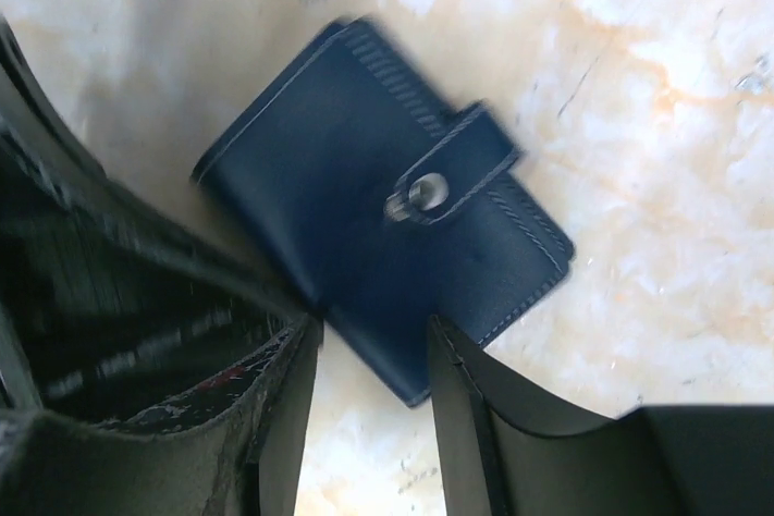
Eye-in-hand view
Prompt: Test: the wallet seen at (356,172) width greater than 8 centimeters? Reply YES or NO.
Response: YES

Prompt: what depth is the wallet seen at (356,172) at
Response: approximately 0.141 meters

